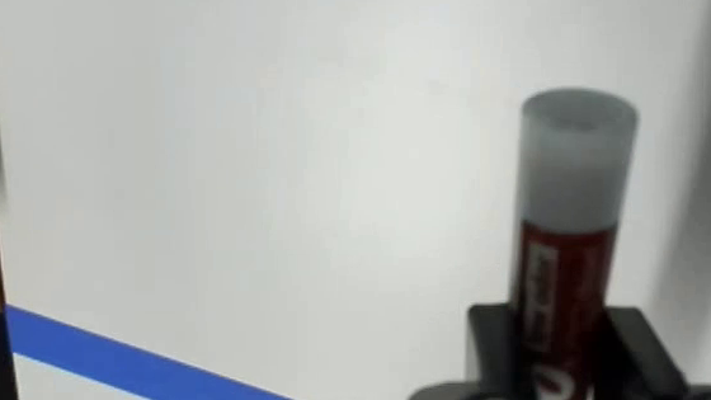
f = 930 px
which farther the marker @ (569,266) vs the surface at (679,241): The surface at (679,241)
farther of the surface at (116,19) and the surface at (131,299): The surface at (131,299)
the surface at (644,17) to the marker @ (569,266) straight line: 3.9 inches
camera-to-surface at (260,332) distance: 12.5 inches
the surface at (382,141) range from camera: 10.5 inches
